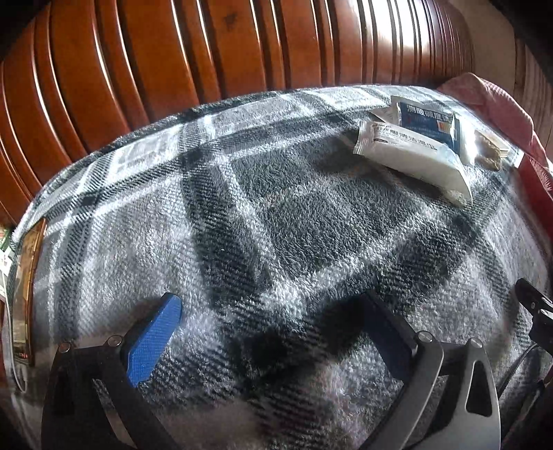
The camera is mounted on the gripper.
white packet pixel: (414,158)
